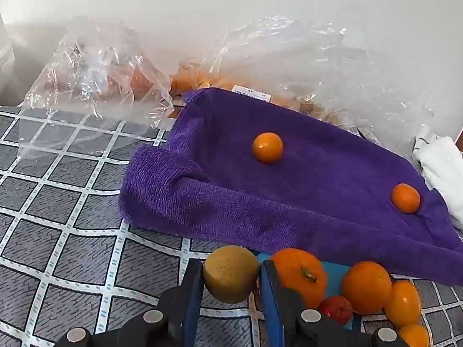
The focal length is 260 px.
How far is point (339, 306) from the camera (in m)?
0.14
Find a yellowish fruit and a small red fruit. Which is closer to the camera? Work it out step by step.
Yellowish fruit: at (231, 267), depth ≈ 11.1 cm
Small red fruit: at (335, 307), depth ≈ 14.1 cm
Comparison: 11.1 < 14.1
Closer to the camera: yellowish fruit
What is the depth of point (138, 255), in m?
0.14
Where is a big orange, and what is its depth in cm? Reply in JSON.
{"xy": [365, 284], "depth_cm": 15.0}
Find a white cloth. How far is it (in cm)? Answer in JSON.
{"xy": [446, 171], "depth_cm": 32.8}
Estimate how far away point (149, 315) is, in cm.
7.6
